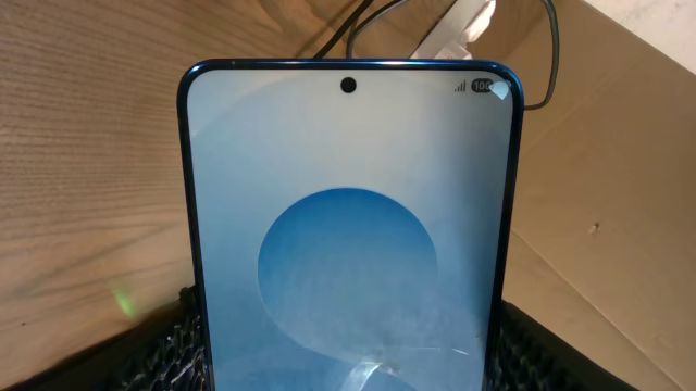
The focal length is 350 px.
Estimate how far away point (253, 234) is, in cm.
8.3
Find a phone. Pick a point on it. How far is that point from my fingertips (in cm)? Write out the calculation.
Where the fingertips would meet: at (347, 321), depth ≈ 9.5 cm
Phone: at (349, 153), depth ≈ 7.9 cm
Forward = object depth − fingertip depth = 7.9 − 9.5 = -1.6 cm
Right of the fingertips ≈ 0.1 cm
Down from the fingertips ≈ -4.3 cm
Straight-line distance = √(forward² + right² + down²) = √((-1.6)² + 0.1² + (-4.3)²) = 4.6 cm
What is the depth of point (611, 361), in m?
0.696
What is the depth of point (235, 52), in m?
0.203
